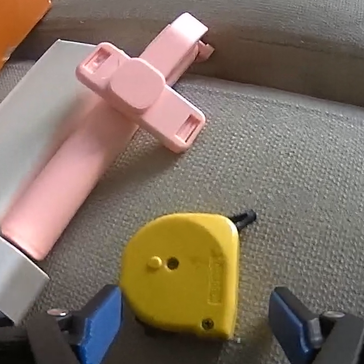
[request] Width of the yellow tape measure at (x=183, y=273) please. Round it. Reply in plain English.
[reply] To fit around the yellow tape measure at (x=183, y=273), the fingers should spread 4 cm.
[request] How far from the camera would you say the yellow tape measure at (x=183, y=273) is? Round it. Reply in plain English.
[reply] The distance between the camera and the yellow tape measure at (x=183, y=273) comes out to 12 cm.
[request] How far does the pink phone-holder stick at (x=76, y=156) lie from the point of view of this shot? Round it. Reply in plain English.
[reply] The pink phone-holder stick at (x=76, y=156) has a depth from the camera of 18 cm.
